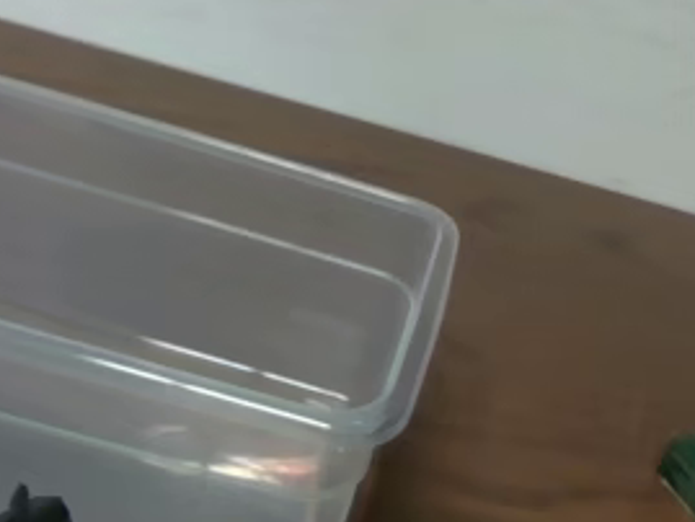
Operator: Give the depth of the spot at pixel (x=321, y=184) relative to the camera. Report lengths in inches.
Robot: 12.3
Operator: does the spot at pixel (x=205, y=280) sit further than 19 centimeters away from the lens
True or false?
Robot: true
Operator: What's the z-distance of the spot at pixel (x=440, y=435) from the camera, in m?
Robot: 0.357
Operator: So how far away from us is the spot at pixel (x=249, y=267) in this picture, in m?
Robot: 0.335
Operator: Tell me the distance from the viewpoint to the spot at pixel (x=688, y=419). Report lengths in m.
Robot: 0.392
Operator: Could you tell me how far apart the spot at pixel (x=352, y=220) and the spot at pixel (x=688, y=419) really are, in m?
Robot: 0.204
